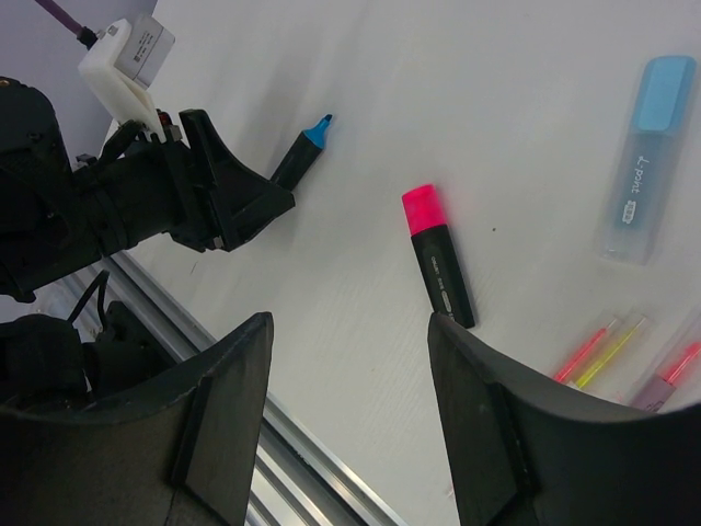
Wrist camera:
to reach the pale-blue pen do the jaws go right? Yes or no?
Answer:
yes
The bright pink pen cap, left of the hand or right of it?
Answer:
right
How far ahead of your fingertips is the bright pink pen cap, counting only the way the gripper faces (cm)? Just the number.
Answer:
14.5
